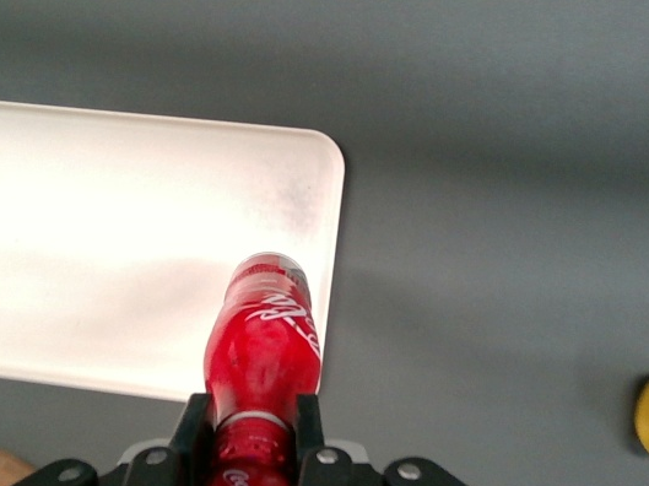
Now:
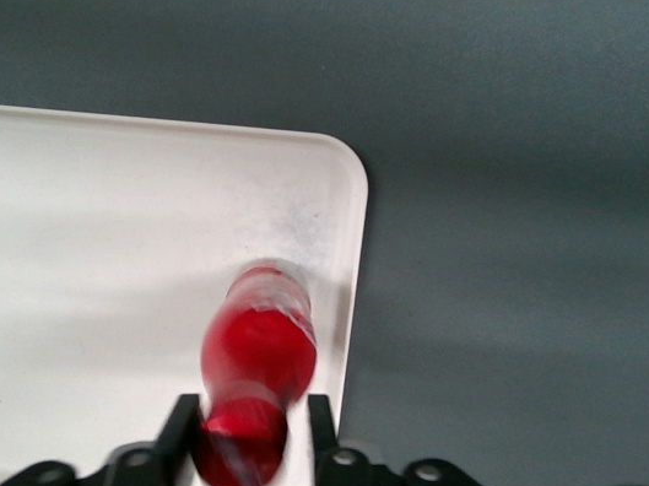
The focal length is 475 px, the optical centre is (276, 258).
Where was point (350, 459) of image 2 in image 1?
on the gripper
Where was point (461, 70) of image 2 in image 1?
[410, 86]
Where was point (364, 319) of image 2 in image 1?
[343, 264]
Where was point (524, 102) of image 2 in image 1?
[455, 108]
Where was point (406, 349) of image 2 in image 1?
[374, 286]
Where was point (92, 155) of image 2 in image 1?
[151, 144]
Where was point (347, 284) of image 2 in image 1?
[329, 243]
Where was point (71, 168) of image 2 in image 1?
[136, 154]
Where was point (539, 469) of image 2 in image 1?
[473, 378]
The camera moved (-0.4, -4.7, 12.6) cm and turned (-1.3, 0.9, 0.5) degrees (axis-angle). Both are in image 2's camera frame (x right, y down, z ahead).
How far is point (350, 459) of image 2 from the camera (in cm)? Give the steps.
Match in image 1: it moves with the camera, so can't triangulate
Depth ~ 10.5 cm
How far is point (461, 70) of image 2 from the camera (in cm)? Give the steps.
Match in image 1: (410, 86)
Lens distortion: small
Without the rotation = (410, 86) rotated by (1.3, -0.9, -0.5) degrees = (402, 73)
Shift in x = 402 - 461 = -59 px
Pixels from centre = 402 - 276 = 126 px
Depth = (focal length * move right - pixels from centre * move ahead) / shift = (475 * (-0.4) - 126 * 12.6) / (-59) = (-190 - 1587.6) / (-59) = -1777.6 / (-59) = 30.1 cm
